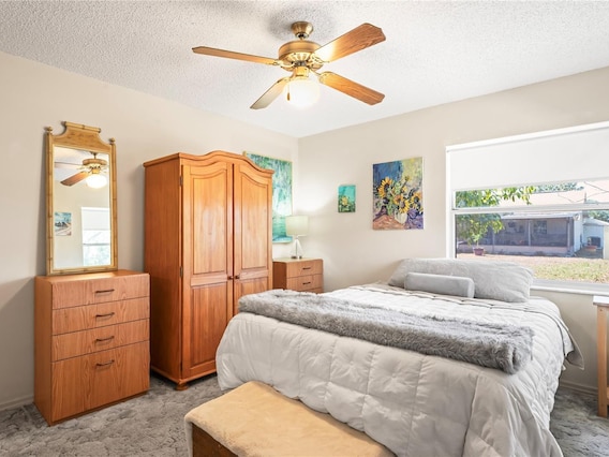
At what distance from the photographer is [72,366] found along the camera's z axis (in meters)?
2.27

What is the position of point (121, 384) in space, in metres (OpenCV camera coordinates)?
(-1.32, 1.12, 2.49)

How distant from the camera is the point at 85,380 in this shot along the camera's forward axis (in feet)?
7.61

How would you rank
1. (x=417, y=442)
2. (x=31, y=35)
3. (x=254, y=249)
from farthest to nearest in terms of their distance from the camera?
(x=254, y=249), (x=31, y=35), (x=417, y=442)

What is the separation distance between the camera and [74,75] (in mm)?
2739

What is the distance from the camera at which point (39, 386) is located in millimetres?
2422

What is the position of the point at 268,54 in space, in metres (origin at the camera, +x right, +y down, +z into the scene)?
(-0.26, -1.23, 2.46)

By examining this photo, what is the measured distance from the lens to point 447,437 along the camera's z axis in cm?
126

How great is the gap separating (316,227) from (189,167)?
6.75 ft

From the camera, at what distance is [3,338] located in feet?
7.93

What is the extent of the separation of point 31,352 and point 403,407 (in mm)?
2677

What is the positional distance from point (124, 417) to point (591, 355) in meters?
3.44

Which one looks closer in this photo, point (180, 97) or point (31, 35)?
point (31, 35)

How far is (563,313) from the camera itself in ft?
9.39

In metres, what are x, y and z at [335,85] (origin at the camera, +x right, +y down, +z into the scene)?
(0.19, -0.92, 2.24)

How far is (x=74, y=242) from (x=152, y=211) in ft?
2.09

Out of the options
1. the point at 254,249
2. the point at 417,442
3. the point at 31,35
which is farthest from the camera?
the point at 254,249

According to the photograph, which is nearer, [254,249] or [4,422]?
[4,422]

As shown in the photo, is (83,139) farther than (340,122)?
No

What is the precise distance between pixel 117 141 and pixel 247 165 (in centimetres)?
113

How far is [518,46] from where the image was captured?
2391mm

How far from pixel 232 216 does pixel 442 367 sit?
2.24 metres

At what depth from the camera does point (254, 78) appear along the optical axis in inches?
112
